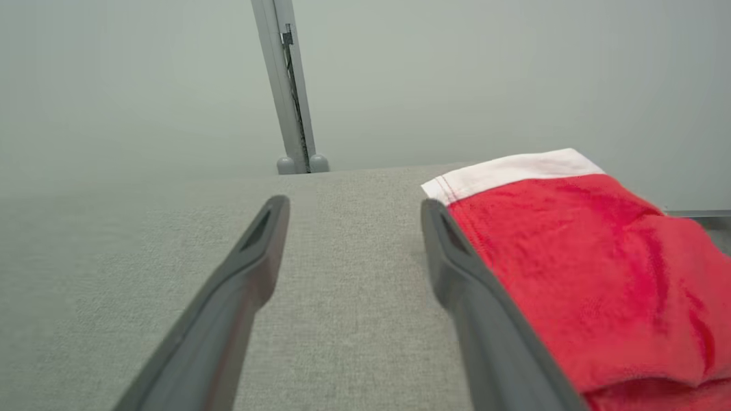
Is the spot at pixel x=429, y=405 at a shallower depth than the spot at pixel x=653, y=109? Yes or no? yes
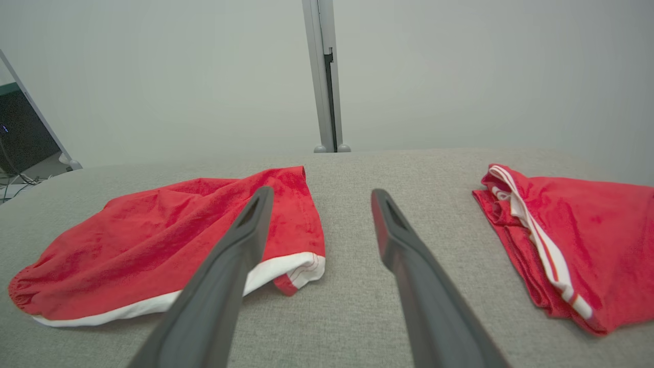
Is the spot at pixel x=382, y=220 at a shallower depth than the spot at pixel x=512, y=332? Yes or no? yes
